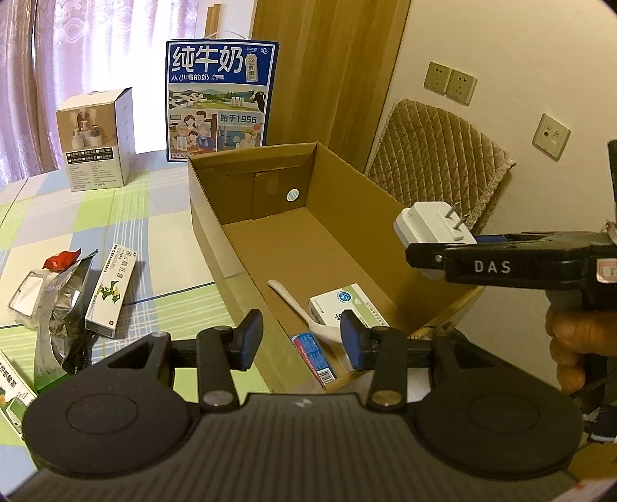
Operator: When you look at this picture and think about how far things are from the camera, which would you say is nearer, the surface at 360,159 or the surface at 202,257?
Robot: The surface at 202,257
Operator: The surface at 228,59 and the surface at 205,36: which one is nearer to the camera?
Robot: The surface at 228,59
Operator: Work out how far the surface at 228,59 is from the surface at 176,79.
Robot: 11.3 centimeters
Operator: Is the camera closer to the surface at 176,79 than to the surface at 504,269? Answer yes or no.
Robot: No
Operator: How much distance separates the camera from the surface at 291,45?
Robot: 60.9 centimeters
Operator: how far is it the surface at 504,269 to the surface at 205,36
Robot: 111.5 centimeters
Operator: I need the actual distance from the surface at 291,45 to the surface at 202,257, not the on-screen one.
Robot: 58.0 centimeters
